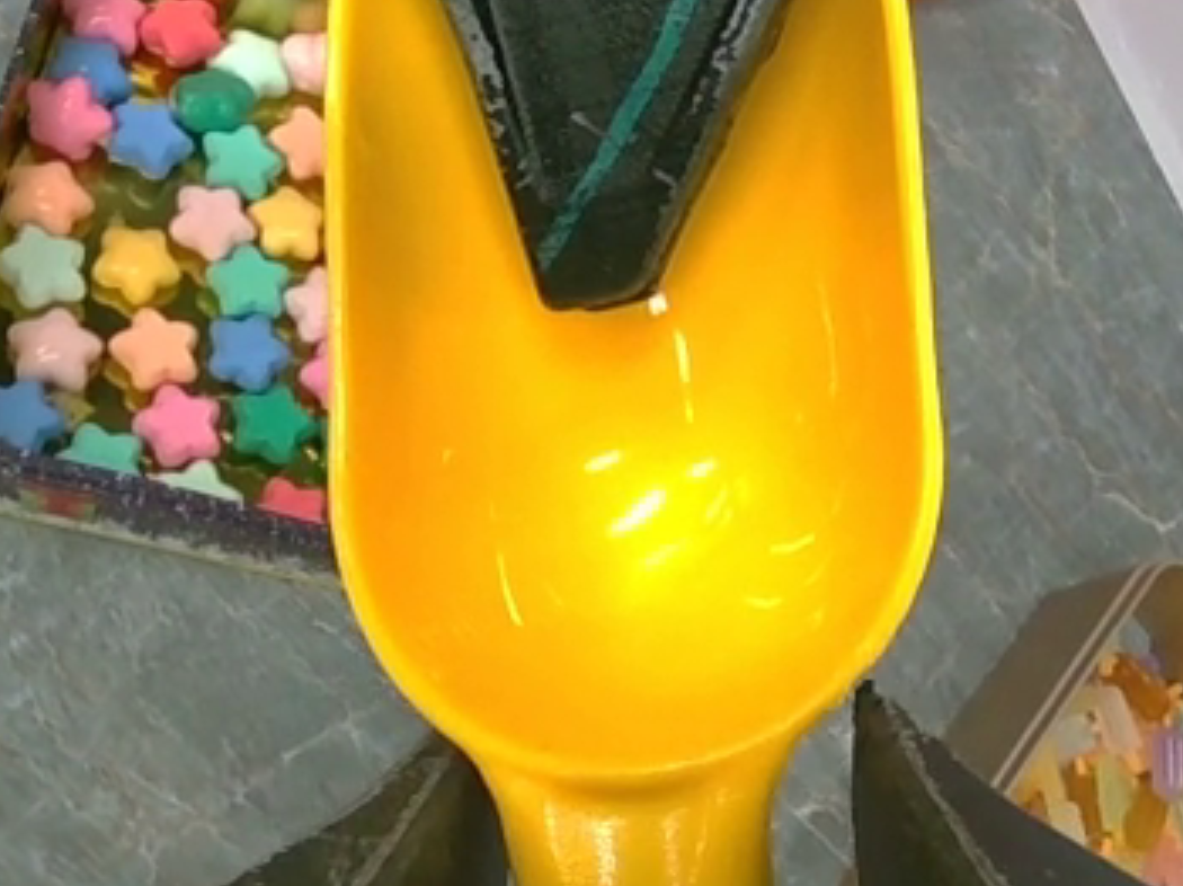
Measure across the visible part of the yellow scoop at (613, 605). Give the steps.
Actual size ≈ 5.1 cm
Endpoints: (356, 605), (907, 605)
Size in the image = 907 - 356 = 551 px
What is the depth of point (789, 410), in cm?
14.4
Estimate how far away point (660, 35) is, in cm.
13.5
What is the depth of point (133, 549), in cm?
37.8
